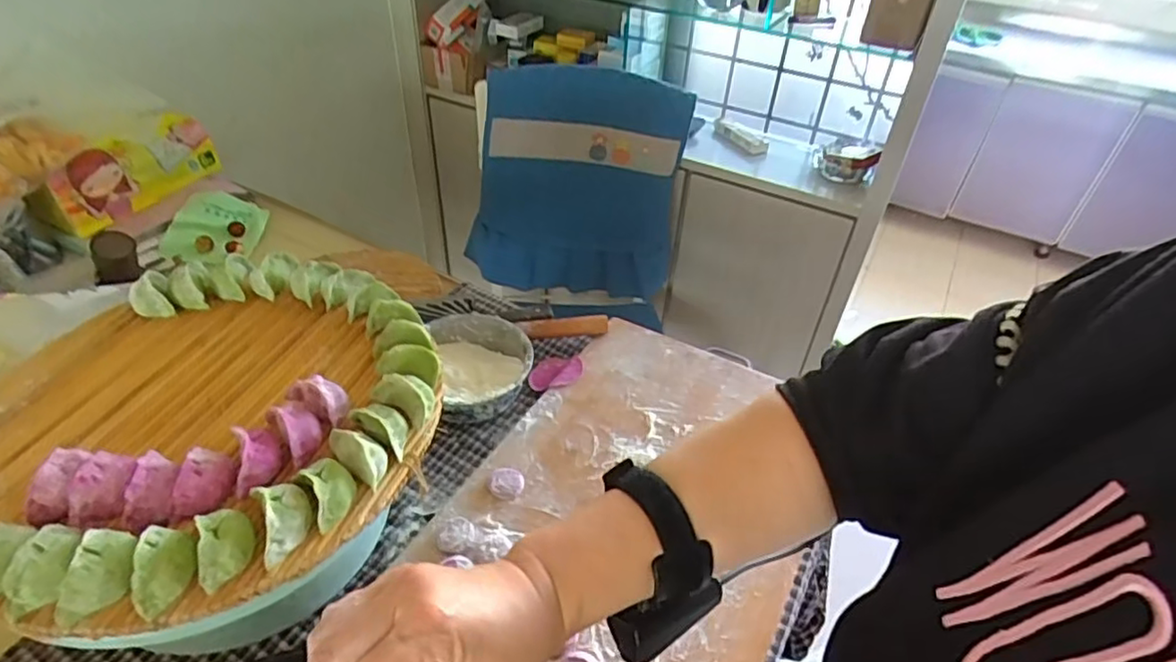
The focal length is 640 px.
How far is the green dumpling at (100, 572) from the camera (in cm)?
44.1
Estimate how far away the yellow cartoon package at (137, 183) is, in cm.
107.3
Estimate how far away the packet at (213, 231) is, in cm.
109.7
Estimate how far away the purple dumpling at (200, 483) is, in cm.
49.8
